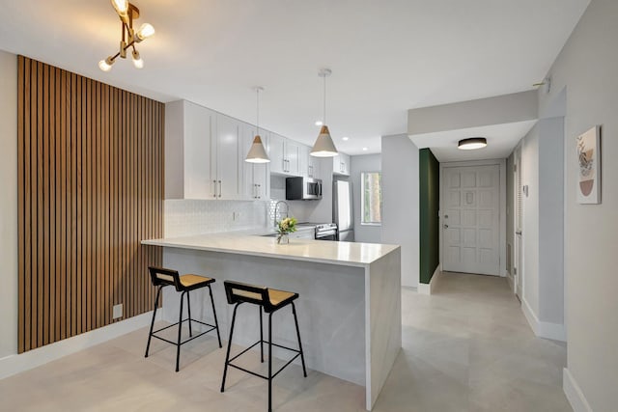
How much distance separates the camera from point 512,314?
374 centimetres

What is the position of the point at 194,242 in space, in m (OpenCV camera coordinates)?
(-1.16, 0.37, 3.15)

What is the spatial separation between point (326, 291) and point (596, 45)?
7.47 ft

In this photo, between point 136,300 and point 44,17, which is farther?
point 136,300

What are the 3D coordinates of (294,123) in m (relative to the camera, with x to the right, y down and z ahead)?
(-0.21, -1.16, 4.33)

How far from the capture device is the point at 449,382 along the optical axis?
7.66 ft

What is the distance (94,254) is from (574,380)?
3973mm

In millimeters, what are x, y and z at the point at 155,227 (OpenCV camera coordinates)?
(-1748, 243, 3535)

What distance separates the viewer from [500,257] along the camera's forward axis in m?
5.61

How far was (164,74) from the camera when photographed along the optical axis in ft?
9.14

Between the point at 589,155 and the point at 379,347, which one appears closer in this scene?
the point at 589,155

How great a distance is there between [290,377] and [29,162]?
271cm

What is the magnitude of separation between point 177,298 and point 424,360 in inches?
104

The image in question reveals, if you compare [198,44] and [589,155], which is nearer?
[589,155]

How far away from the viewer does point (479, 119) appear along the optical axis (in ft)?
10.9

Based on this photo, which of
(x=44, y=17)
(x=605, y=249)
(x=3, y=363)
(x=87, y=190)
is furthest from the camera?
(x=87, y=190)

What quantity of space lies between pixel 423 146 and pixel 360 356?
10.1 ft

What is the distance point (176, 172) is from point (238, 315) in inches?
68.2

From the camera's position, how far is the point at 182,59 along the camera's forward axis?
2484 mm

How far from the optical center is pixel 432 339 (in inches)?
121

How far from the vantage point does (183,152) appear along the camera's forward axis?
344cm

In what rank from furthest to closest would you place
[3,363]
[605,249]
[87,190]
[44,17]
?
[87,190], [3,363], [44,17], [605,249]

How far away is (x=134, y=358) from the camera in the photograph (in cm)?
271
